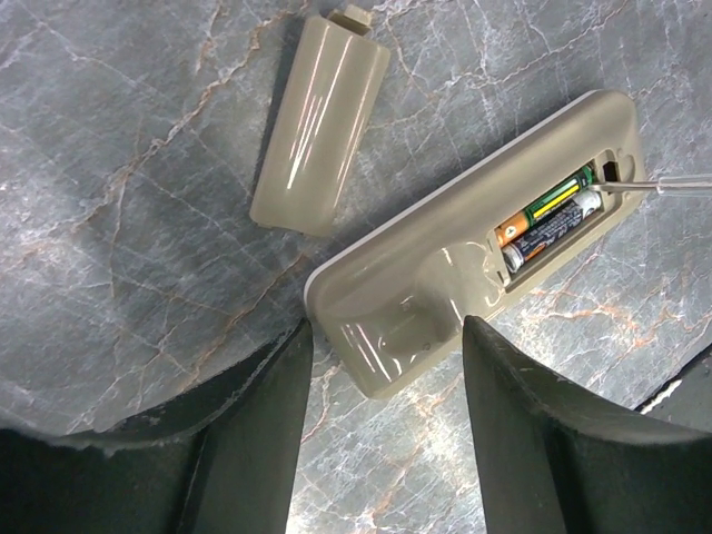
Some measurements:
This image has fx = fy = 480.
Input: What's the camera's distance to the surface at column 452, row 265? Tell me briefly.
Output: Somewhere near 5.6 inches.
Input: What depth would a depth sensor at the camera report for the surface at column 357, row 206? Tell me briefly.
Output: Depth: 5.9 inches.
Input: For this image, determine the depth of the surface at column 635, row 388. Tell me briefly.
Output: That's 9.5 inches.
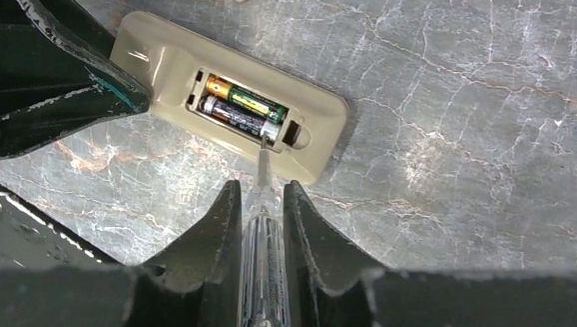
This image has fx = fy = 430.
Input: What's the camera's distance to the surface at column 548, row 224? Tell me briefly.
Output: Somewhere near 8.5 inches.
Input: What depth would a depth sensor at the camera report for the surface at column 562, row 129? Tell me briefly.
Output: Depth: 8.1 inches.
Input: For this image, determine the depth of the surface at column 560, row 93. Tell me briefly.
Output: That's 8.0 inches.
